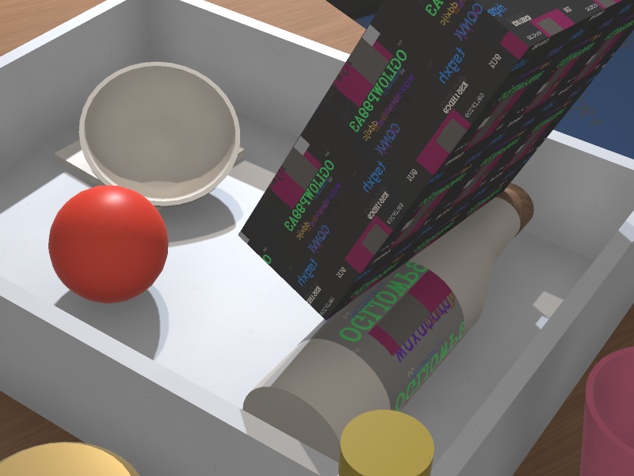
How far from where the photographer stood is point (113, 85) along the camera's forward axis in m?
0.727

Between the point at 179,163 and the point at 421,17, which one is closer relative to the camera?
the point at 421,17

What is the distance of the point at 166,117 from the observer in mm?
746

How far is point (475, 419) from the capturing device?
19.53 inches

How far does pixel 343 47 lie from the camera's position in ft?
2.953

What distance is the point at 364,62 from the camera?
0.462 meters

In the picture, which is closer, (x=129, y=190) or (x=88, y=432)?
(x=88, y=432)

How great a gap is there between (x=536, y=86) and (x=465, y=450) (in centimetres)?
16.1

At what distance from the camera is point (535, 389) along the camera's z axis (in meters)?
0.536

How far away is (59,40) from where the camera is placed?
0.747 meters

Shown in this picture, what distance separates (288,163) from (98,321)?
19.4cm

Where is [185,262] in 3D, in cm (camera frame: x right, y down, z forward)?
(-7.9, 1.5, 68.2)

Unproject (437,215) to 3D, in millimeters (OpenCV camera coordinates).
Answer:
(58, -11, 547)

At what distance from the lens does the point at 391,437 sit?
0.364m

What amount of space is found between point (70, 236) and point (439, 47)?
0.849 feet

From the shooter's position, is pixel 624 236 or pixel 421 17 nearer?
pixel 421 17

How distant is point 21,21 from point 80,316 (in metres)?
0.363
